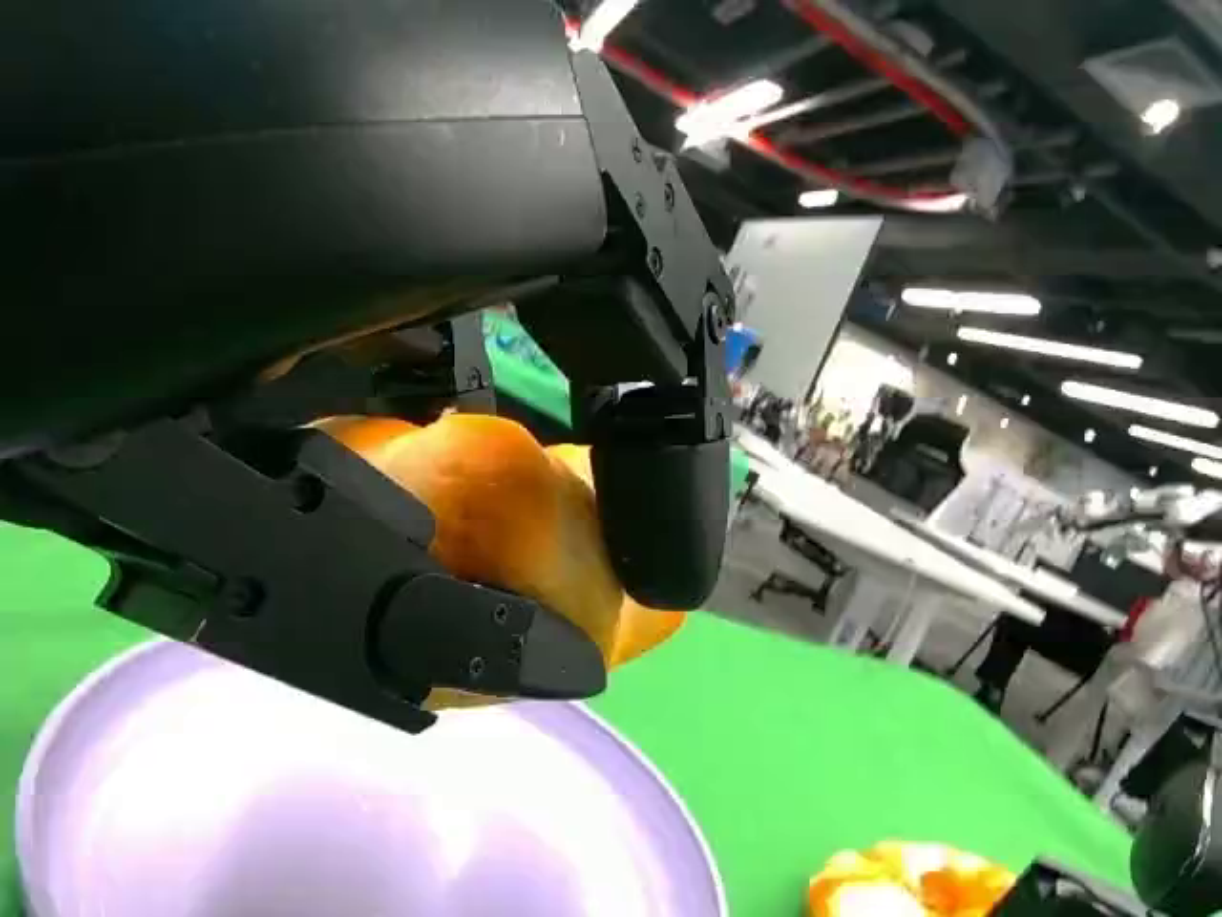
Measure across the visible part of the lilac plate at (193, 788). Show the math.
Physical size ≈ 19.2 cm
Edge pixels: (21, 779), (663, 779)
Size in pixels = 663 - 21 = 642 px
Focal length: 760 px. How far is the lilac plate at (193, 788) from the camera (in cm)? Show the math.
Distance from the camera = focal length × physical size / size in pixels = 760 × 19.2 / 642 = 22.7 cm
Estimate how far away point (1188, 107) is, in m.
3.168
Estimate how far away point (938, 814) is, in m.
0.421
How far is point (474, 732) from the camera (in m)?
0.295
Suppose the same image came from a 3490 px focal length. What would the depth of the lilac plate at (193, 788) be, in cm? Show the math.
Distance from the camera = focal length × physical size / size in pixels = 3490 × 19.2 / 642 = 104.4 cm
